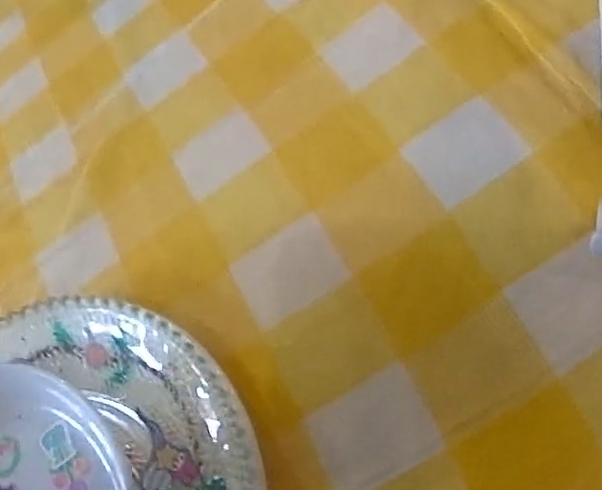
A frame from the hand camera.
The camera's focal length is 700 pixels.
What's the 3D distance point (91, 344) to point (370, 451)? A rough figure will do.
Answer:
4 in.
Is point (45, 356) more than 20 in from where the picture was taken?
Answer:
No.
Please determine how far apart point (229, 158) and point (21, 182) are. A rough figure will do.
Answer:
4 in.
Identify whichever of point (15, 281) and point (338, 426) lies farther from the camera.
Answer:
Point (15, 281).
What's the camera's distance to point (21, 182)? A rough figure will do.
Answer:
11 in.
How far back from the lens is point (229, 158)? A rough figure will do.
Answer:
9 in.
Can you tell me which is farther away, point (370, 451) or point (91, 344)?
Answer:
Point (91, 344).
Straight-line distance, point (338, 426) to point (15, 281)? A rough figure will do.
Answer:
6 in.
